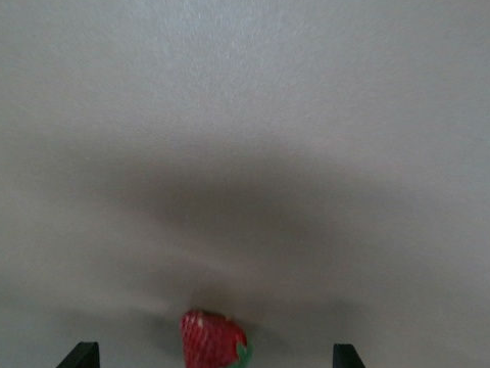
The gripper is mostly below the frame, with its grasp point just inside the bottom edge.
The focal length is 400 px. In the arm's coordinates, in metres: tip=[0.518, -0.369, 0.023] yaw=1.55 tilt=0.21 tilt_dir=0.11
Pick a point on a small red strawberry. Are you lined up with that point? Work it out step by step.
Small red strawberry: at (216, 347)
Spot straight below the gripper: (218, 328)
Error right in the image ≈ -0.001 m
Error up in the image ≈ -0.007 m
Image right, in the arm's axes = (cos(yaw), sin(yaw)) = (cos(1.55), sin(1.55)) = (0.021, 1.000)
Image up, in the arm's axes = (-sin(yaw), cos(yaw)) = (-1.000, 0.021)
Move = error right × image right + error up × image up = -0.001 × (0.021, 1.000) + (-0.007) × (-1.000, 0.021) = (0.007, -0.001) m
Target = tip + move = (0.518, -0.369) + (0.007, -0.001) = (0.525, -0.370) m
Distance to move = √(0.007² + (-0.001)²) = 0.007 m
Lined up (within 0.02 m)? 0.007 < 0.02, so yes
